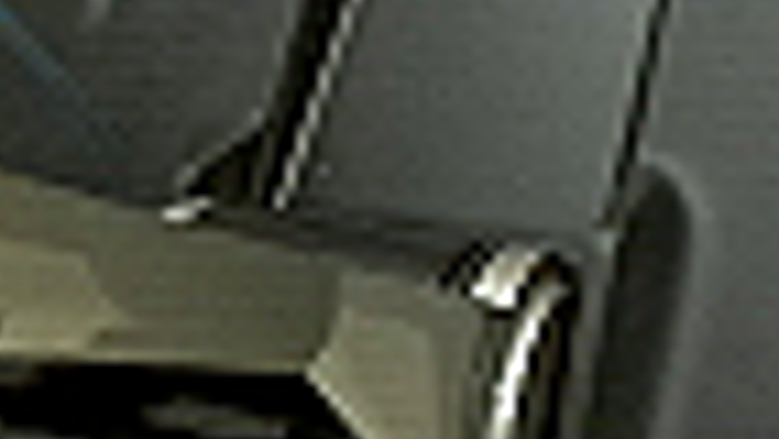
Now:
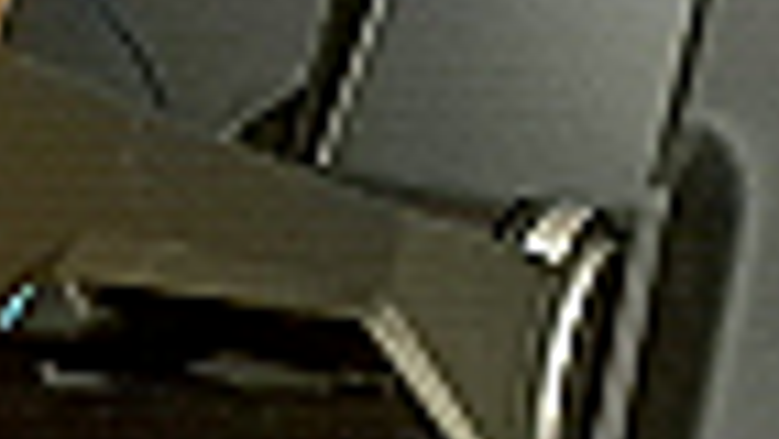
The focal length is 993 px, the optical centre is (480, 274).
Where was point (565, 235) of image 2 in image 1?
[510, 285]
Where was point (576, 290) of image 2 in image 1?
[521, 341]
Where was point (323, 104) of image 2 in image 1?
[279, 150]
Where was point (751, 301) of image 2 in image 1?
[702, 342]
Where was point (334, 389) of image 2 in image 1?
[289, 434]
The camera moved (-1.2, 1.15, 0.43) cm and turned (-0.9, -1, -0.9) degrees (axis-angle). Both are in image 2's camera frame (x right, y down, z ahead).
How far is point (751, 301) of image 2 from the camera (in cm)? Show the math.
Same point in image 1: (702, 342)
Lens distortion: small
With the camera's turn undone = (702, 342) rotated by (0.9, 1, 0.9) degrees = (719, 330)
Parallax in x = 719 - 751 = -32 px
Pixels from centre = 719 - 480 = 239 px
Depth = (focal length × move right - pixels from centre × move ahead) / parallax = (993 × (-1.2) - 239 × 0.43) / (-32) = (-1191.6 - 102.77) / (-32) = -1294.37 / (-32) = 40.4 cm
